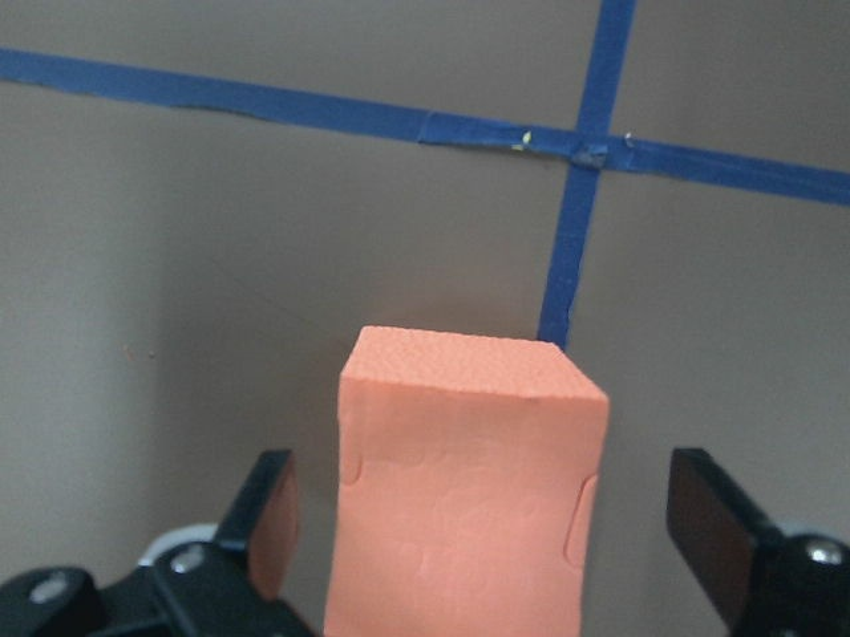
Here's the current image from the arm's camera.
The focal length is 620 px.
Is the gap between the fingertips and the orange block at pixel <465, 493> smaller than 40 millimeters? yes
